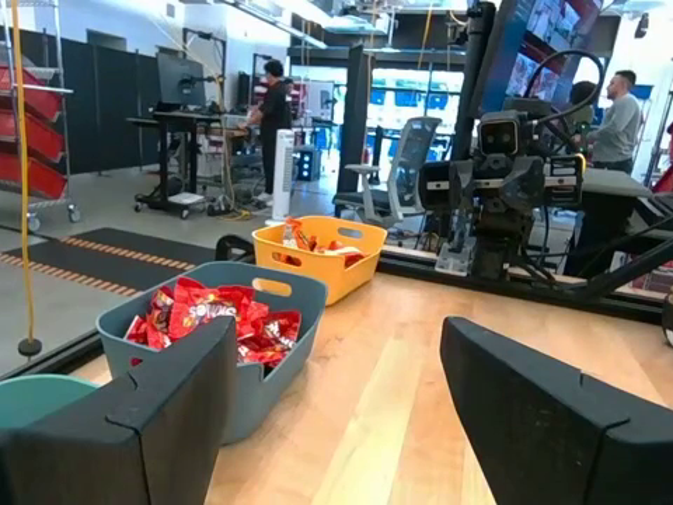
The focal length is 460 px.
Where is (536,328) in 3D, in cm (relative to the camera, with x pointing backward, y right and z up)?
(-61.7, 26.3, -10.2)

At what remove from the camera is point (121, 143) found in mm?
4855

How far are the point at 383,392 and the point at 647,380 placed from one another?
302 millimetres

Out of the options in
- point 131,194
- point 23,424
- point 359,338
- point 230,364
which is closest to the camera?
point 230,364

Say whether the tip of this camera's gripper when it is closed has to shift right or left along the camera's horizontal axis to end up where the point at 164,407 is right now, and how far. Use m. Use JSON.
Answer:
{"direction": "left", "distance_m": 0.027}

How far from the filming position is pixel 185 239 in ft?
12.35

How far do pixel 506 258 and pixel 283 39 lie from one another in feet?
15.62

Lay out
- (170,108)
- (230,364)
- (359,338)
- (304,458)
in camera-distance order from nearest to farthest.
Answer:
(230,364) < (304,458) < (359,338) < (170,108)

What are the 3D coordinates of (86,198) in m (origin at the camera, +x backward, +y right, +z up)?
(-4.744, -2.717, 0.584)

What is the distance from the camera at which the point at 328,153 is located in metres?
4.58

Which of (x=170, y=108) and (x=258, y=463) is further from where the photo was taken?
(x=170, y=108)

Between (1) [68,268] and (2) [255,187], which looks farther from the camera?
(2) [255,187]

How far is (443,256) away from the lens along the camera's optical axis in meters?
0.81

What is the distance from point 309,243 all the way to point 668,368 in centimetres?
46.7

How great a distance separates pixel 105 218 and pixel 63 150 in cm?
73.6

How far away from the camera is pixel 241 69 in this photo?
4911mm

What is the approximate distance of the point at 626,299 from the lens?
710 millimetres

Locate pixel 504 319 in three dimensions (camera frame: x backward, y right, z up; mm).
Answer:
(-637, 228, -92)

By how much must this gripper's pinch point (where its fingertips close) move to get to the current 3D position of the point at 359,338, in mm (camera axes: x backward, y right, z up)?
(-425, 23, -81)

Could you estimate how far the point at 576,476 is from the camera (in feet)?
0.21

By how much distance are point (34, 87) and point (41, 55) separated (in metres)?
0.69

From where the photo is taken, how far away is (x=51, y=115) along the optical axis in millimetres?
3883

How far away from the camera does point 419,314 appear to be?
0.62 m

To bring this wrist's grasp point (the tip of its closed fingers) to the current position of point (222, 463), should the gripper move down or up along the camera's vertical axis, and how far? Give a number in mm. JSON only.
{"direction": "down", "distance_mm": 132}

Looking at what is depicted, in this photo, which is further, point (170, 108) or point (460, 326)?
point (170, 108)

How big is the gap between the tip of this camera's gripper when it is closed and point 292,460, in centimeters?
26.3

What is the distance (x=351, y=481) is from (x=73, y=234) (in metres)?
3.94
